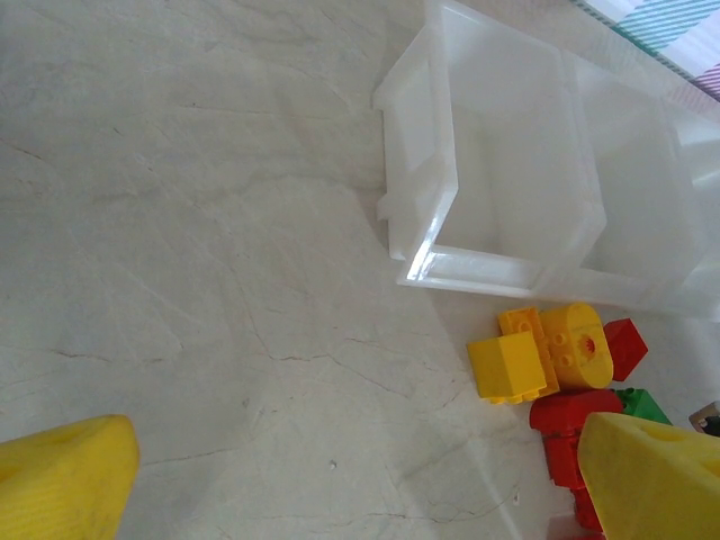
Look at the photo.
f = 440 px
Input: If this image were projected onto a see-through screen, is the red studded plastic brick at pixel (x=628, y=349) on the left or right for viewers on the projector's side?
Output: right
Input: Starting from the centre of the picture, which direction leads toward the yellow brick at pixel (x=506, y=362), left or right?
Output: right
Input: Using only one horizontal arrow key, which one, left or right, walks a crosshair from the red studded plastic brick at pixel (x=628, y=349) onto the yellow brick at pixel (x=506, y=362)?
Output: left
